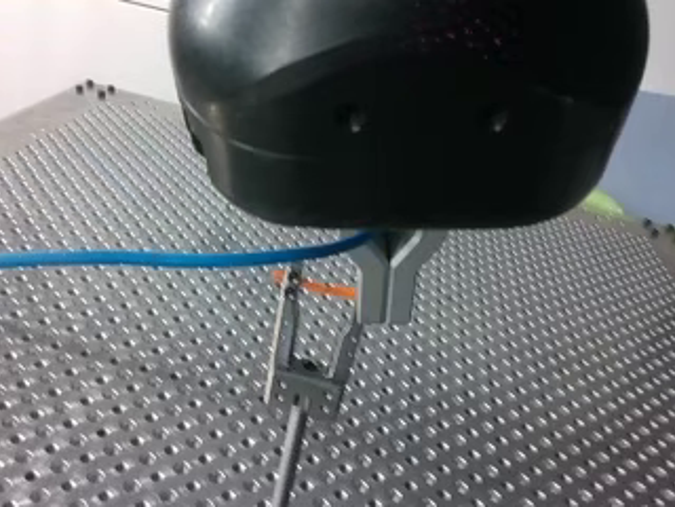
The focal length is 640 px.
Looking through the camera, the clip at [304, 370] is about 26 cm away.
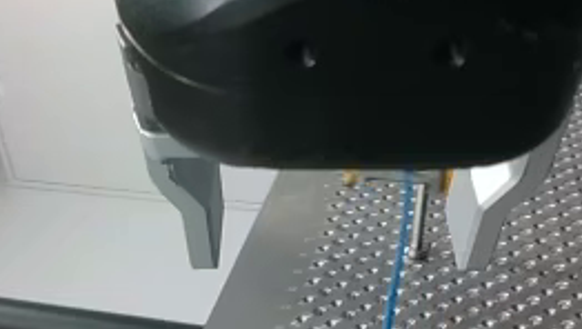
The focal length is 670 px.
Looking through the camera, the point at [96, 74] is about 161 cm away.
